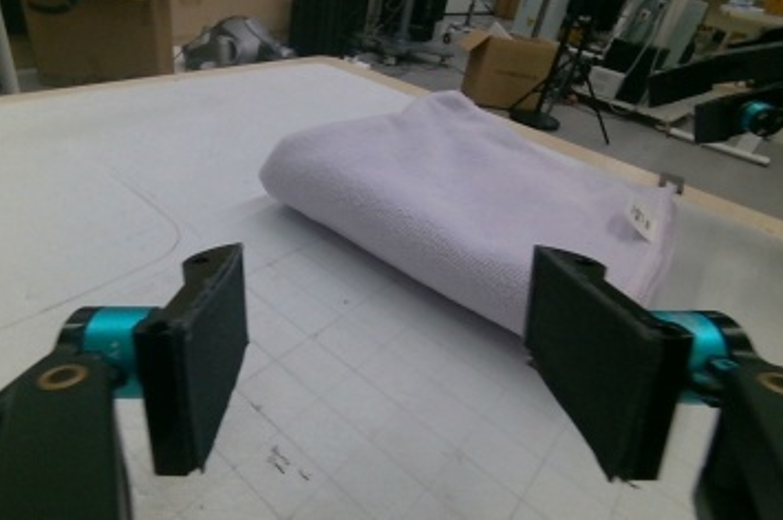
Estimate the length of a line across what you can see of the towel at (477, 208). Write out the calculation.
Physical size: about 18.2 cm
Edges: (304, 132), (654, 287)
Apparent size = sqrt((654 - 304)^2 + (287 - 132)^2) = 383 px
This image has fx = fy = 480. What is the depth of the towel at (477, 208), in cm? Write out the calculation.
Depth = focal length * physical size / apparent size = 480 * 18.2 / 383 = 22.8 cm
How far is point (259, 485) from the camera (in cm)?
14.6
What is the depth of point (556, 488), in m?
0.159
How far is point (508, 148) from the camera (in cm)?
30.9
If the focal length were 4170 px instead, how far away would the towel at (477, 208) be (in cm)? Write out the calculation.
Depth = focal length * physical size / apparent size = 4170 * 18.2 / 383 = 198.2 cm
